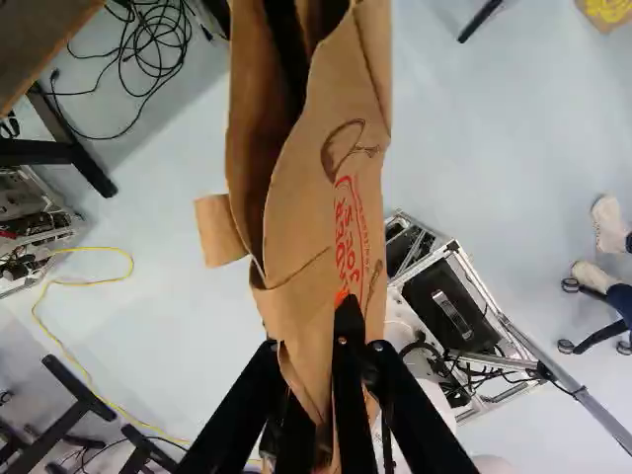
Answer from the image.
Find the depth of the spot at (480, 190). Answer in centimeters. 105.4
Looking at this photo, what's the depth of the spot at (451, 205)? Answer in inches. 42.4
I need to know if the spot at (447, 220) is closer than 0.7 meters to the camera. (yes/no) No
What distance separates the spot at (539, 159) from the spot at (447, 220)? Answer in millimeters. 455
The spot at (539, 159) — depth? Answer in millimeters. 1009
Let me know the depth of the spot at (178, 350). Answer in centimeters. 136.8
